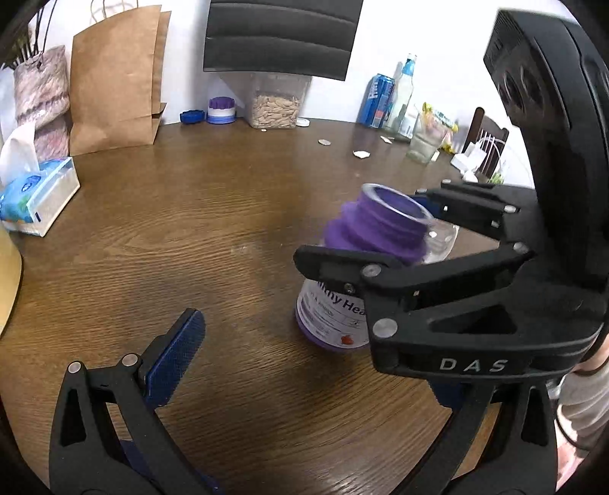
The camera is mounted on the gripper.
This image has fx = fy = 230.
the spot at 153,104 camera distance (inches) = 11.3
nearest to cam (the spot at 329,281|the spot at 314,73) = spot at 329,281
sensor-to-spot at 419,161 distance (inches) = 19.1
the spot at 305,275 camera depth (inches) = 4.6
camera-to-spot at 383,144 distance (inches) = 19.8
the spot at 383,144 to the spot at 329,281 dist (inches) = 20.1
